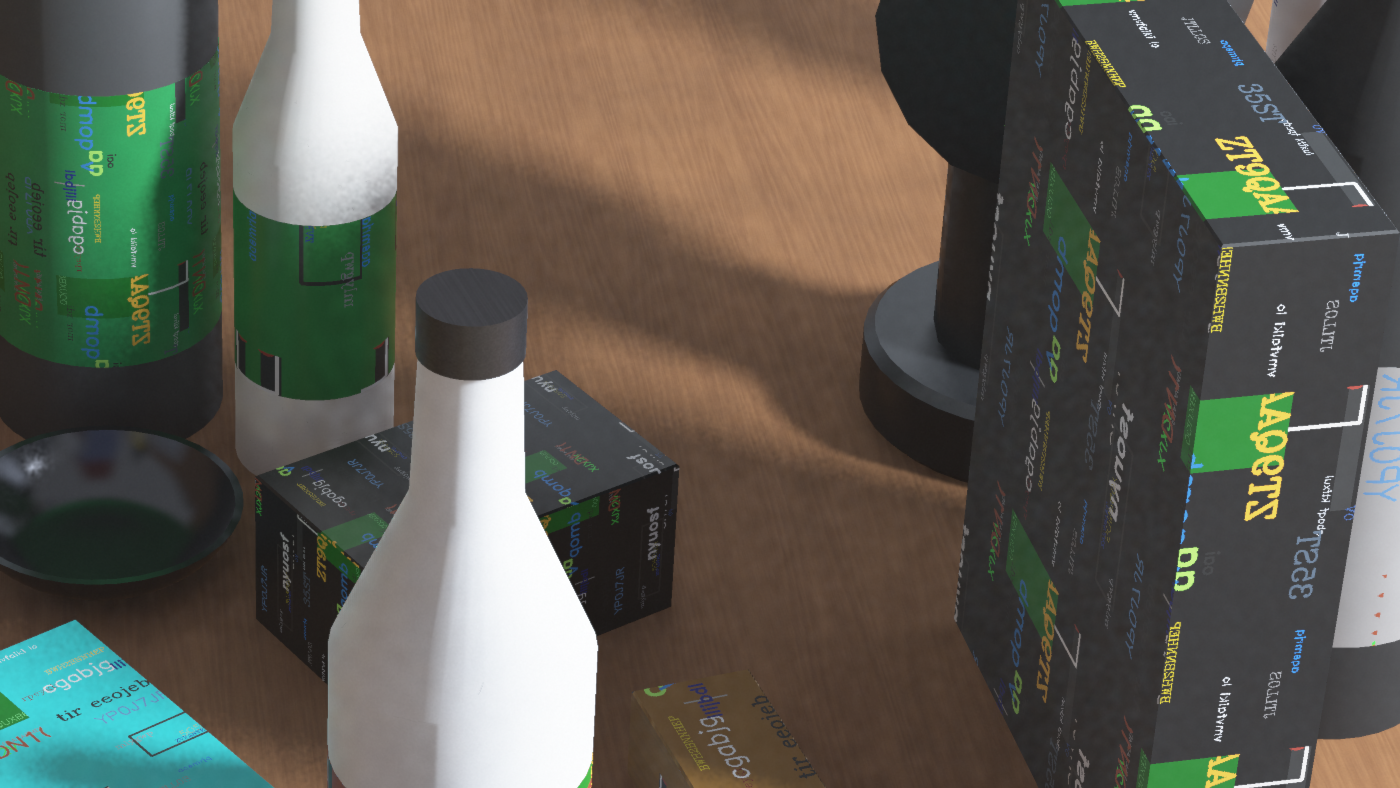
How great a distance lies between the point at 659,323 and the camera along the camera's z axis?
5.560ft

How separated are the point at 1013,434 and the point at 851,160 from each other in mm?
393

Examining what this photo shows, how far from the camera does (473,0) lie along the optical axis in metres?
1.922

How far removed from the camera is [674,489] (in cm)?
150.0

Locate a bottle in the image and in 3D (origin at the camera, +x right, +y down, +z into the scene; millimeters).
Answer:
(463, 584), at (-65, 52, 1151)

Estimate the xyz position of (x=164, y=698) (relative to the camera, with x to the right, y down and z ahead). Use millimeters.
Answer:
(-181, 103, 1420)

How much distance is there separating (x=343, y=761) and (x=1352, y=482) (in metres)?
0.327

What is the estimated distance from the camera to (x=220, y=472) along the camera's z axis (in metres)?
1.548

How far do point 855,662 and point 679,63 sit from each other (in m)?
0.451

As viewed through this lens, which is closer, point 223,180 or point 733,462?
point 733,462

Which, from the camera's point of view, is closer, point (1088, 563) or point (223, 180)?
point (1088, 563)

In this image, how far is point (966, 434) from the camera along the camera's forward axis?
5.225ft

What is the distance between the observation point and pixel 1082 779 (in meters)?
1.401

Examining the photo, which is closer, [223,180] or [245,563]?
[245,563]

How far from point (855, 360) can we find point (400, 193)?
221 mm

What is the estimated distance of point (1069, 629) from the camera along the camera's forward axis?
140.1cm

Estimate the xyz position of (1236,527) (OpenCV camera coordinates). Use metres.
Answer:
(0.164, 0.041, 1.288)

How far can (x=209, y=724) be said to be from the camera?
4.781 ft
